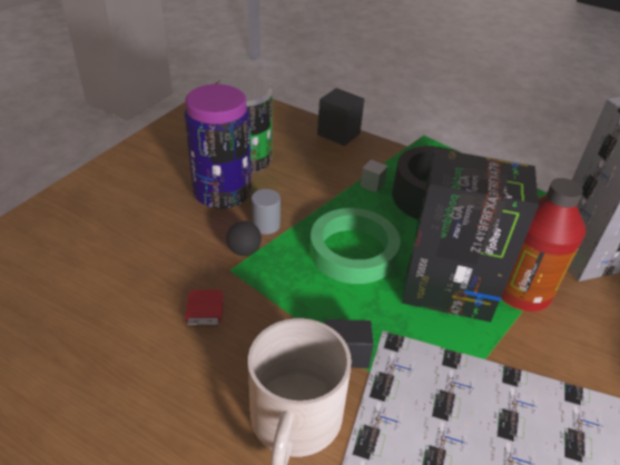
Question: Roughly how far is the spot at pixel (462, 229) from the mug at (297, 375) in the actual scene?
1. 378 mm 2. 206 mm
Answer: 2

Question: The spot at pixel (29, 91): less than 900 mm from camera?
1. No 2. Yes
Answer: 1

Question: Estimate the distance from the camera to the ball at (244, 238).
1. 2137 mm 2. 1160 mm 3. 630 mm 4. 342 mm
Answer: 3

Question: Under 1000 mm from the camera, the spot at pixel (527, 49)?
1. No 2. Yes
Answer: 1

